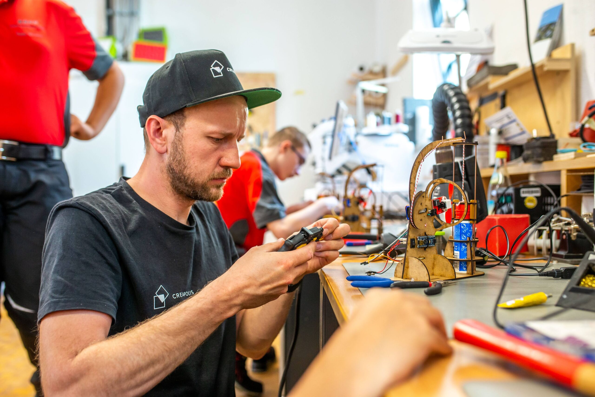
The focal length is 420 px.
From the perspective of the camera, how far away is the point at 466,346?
0.44 m

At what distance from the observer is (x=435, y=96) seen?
1487mm

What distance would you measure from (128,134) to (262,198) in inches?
116

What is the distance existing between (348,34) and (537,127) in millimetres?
3835

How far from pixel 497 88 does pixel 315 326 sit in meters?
1.51

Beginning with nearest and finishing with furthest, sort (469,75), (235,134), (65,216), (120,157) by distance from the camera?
(65,216) < (235,134) < (469,75) < (120,157)

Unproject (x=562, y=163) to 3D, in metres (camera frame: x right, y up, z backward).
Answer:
(0.82, 0.11, -1.31)

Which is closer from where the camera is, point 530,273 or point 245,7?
point 530,273

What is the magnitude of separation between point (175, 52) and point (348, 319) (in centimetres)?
532

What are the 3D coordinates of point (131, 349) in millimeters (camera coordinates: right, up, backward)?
(-265, -240, -672)

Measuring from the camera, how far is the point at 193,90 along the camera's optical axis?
3.12ft

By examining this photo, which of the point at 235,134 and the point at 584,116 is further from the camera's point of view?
the point at 584,116

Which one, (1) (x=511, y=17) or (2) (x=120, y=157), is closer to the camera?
(1) (x=511, y=17)

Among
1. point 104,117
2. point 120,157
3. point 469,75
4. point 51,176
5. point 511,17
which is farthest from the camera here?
point 120,157

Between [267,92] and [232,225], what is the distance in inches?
47.0

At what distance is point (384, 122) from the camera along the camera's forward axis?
3.39m

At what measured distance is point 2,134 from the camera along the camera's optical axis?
132 centimetres

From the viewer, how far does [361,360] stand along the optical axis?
0.34 metres

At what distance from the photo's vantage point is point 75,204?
0.81m

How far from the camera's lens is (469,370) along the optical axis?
0.38 meters

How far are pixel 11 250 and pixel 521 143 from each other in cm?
191

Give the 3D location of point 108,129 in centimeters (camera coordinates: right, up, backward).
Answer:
(-198, 73, -442)

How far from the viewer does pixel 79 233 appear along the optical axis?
778mm
